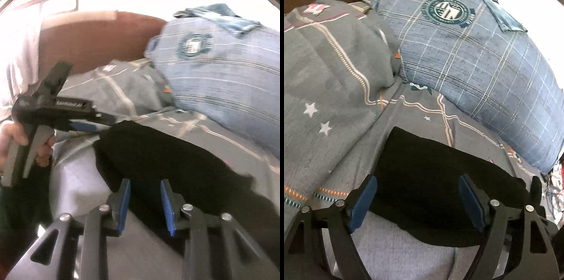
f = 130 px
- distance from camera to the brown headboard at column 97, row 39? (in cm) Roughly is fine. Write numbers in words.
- Forty-nine centimetres.
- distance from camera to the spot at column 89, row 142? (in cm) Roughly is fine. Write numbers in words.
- Thirty-two centimetres.
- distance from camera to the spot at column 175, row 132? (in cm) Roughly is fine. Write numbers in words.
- Thirty-three centimetres.
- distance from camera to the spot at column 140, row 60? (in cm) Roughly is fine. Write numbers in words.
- Fifty-nine centimetres.
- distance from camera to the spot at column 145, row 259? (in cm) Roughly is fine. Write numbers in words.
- Ten centimetres.
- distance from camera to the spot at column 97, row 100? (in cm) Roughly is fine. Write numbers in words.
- Thirty-seven centimetres.
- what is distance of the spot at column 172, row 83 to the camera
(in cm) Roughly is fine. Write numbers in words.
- Fifty centimetres.
